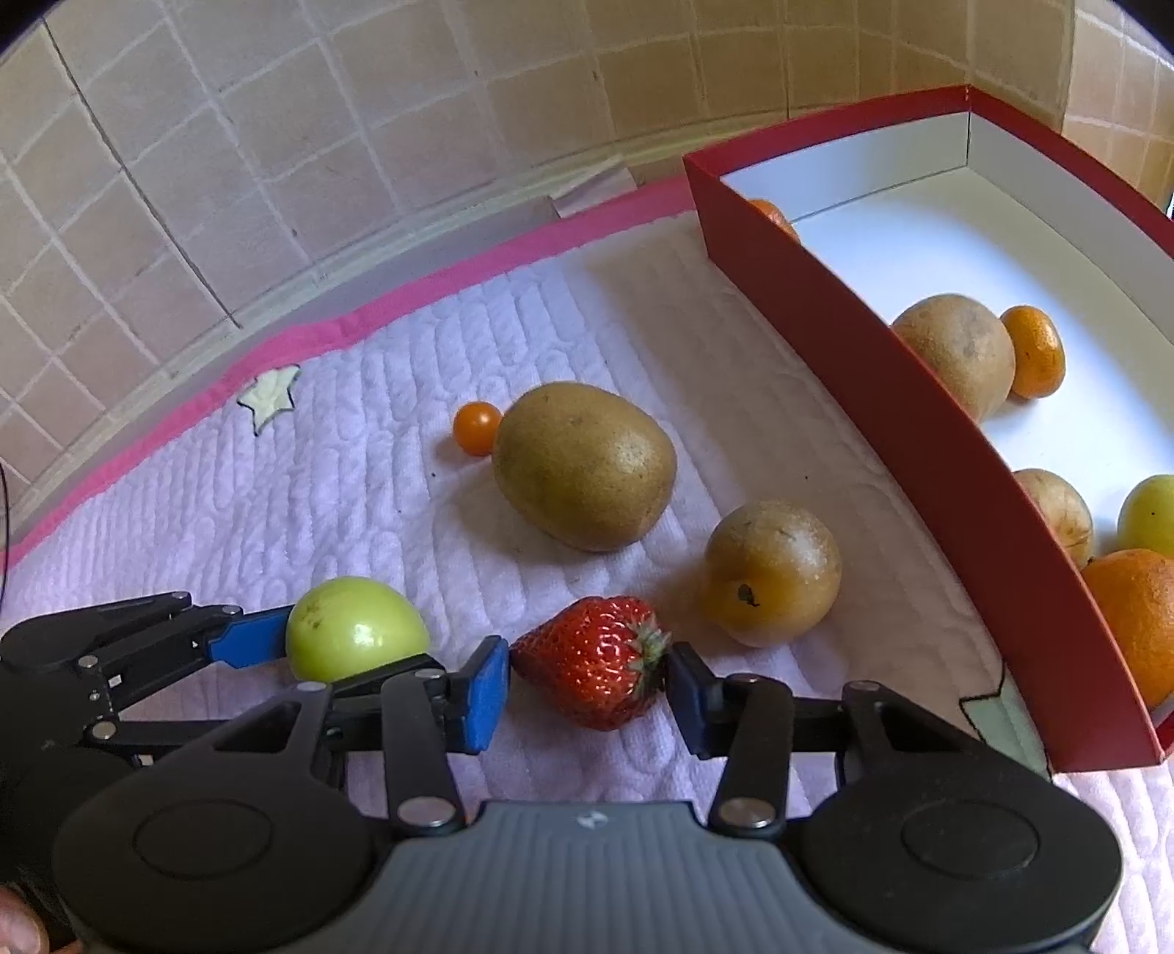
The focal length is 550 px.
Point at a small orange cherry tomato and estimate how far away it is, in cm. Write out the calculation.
Location: (476, 428)
Endpoints: (467, 454), (482, 401)
Size in the image = √((482 − 467)² + (454 − 401)²) = 55 px
True size ≈ 2.4 cm
Distance from the camera = focal length × true size / size in the image = 550 × 2.4 / 55 = 24.0 cm
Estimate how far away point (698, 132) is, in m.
0.326
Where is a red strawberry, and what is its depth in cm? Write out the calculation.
Location: (590, 661)
Endpoints: (548, 698), (658, 626)
Size in the image = √((658 − 548)² + (698 − 626)²) = 131 px
True size ≈ 3.3 cm
Distance from the camera = focal length × true size / size in the image = 550 × 3.3 / 131 = 13.9 cm
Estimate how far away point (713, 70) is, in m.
0.285
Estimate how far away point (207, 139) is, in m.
0.213
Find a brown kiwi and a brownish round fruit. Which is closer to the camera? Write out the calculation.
Brown kiwi: at (583, 464), depth ≈ 17.3 cm
Brownish round fruit: at (770, 572), depth ≈ 15.0 cm
Compare the depths: 15.0 < 17.3
Closer: brownish round fruit
